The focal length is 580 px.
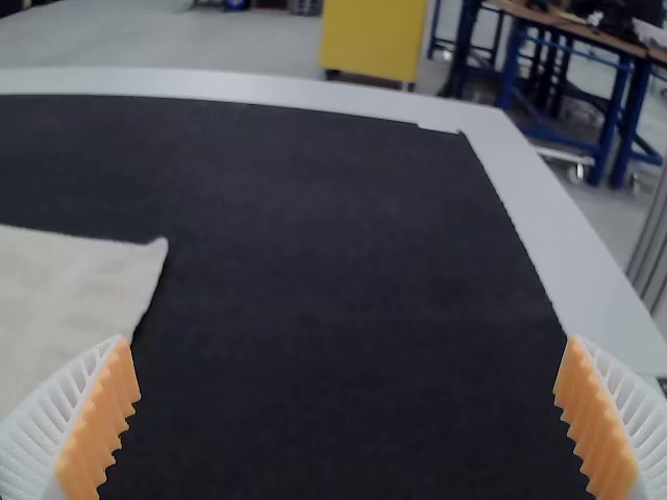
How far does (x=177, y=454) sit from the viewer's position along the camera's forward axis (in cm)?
30.2

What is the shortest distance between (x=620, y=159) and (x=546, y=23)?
1266 mm

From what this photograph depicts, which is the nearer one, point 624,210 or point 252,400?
point 252,400

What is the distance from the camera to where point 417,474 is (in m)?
0.32

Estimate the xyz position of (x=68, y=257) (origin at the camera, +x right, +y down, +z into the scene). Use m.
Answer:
(-0.237, -0.004, 0.447)

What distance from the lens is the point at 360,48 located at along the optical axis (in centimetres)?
394.2

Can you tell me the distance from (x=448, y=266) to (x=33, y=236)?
39.5cm

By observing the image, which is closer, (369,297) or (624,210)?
(369,297)

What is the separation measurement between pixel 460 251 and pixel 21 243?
0.42 m

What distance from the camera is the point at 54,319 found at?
0.38m

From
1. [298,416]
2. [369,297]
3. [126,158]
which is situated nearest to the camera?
[298,416]

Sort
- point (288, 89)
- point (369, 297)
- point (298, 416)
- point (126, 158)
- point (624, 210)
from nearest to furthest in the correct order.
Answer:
point (298, 416) → point (369, 297) → point (126, 158) → point (288, 89) → point (624, 210)

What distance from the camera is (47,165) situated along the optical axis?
0.61m

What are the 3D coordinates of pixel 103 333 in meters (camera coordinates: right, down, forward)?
(-0.168, 0.051, 0.373)

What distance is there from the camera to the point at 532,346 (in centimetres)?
43.8

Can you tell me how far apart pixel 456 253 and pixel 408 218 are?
7.6cm

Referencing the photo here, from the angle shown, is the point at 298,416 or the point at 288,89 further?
the point at 288,89

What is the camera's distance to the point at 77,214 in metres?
0.52

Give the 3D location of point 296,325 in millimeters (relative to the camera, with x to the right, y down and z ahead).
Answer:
(-33, 47, 423)

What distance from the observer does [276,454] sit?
31.6 centimetres

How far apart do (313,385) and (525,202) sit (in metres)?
0.44

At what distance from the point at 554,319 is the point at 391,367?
0.17 m

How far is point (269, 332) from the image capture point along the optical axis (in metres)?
0.41
